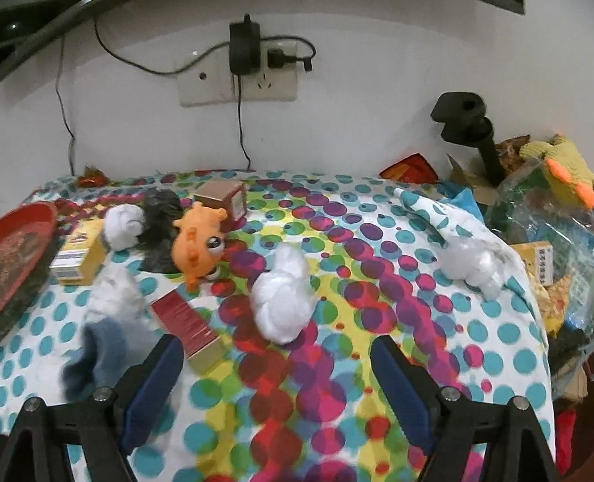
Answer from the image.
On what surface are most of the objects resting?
They rest on a table covered with a white cloth patterned with multicoloured dots.
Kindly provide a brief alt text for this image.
A gripper's view of assorted small items on a colourful dotted tablecloth.
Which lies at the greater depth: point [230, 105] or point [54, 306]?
Point [230, 105].
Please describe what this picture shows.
Two dark gripper jaws reach over a table scattered with small boxes, white bundles, a black bundle and an orange toy, with electrical sockets on the wall behind and a cluttered bag of items to the right.
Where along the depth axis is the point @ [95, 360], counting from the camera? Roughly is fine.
101 mm.
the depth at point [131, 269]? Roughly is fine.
256 mm.
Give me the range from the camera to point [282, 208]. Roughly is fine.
339 mm.
